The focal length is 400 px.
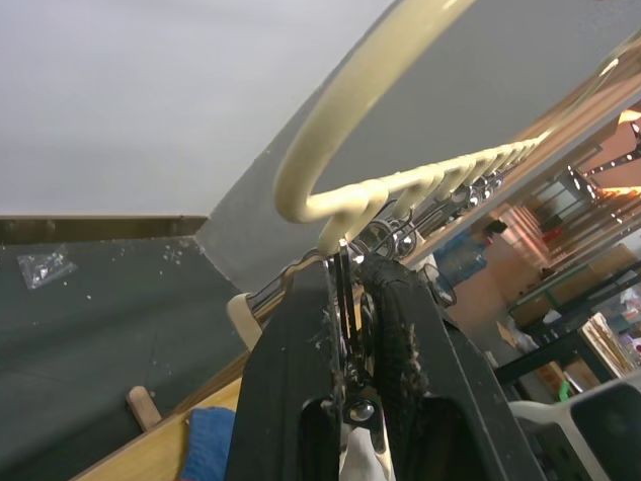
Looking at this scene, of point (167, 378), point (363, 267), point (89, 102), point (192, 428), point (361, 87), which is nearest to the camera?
point (361, 87)

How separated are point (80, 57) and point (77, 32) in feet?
0.140

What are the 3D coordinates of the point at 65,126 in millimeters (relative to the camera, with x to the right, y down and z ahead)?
(-468, -210, 718)

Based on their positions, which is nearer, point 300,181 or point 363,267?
point 300,181

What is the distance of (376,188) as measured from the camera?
3.42 inches

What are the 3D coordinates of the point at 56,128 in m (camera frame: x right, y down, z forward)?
(-0.481, -0.204, 0.712)

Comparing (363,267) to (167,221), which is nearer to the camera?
(363,267)

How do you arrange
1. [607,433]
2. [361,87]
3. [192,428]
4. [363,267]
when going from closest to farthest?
[361,87] < [363,267] < [607,433] < [192,428]

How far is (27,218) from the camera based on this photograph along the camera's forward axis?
0.849 metres

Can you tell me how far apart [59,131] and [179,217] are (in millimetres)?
476

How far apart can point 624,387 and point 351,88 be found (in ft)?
0.582

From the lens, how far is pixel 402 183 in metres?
0.093

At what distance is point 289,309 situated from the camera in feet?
0.239

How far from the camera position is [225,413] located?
29.7cm

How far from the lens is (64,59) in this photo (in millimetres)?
619

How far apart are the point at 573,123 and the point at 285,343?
495 millimetres

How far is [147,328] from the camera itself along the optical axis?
972 mm

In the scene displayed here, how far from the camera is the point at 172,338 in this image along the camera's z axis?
0.999 m

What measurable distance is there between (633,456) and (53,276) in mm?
1035

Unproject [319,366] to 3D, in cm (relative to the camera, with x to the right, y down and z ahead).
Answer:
(0.0, 1.9, 6.1)

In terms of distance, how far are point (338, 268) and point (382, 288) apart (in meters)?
0.014

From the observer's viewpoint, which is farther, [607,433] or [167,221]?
[167,221]

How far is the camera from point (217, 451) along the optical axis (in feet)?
0.899
